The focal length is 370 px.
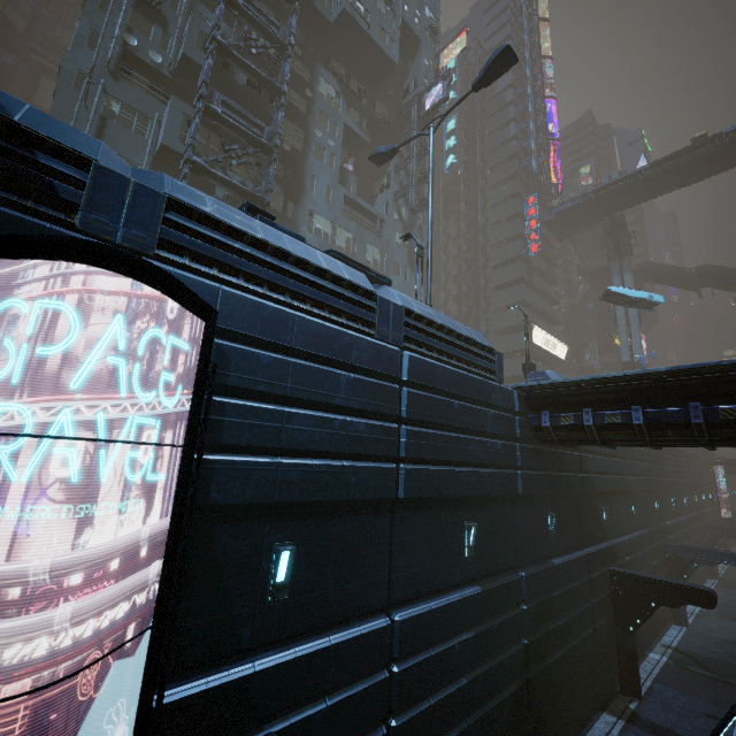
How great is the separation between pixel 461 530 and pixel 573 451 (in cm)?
938

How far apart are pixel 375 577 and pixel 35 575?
229 inches

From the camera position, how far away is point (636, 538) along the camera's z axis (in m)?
20.8

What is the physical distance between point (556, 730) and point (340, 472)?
12.9m

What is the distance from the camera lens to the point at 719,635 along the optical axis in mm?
22562

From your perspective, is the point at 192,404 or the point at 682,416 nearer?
the point at 192,404

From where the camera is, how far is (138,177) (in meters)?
6.50

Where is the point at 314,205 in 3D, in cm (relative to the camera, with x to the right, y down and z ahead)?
(-390, -1188, 2686)

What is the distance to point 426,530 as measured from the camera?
9.23 m

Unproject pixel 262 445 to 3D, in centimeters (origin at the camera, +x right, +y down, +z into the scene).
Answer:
(-182, 135, 638)

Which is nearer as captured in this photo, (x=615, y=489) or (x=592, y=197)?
(x=615, y=489)

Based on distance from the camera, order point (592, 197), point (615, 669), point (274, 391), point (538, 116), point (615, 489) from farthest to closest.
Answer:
point (538, 116), point (592, 197), point (615, 489), point (615, 669), point (274, 391)

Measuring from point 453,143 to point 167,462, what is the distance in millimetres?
61699

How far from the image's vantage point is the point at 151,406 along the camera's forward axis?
5.30m

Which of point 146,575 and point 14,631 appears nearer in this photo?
point 14,631

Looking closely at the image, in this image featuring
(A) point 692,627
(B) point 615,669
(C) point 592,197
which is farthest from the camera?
(C) point 592,197

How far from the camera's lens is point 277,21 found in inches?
982

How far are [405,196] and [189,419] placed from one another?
34559 mm

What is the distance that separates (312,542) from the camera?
7.01 metres

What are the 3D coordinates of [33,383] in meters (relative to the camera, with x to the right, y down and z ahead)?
(-4.07, 0.19, 4.48)

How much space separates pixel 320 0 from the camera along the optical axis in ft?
93.2

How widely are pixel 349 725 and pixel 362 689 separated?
552mm

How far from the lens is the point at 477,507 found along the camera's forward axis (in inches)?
430
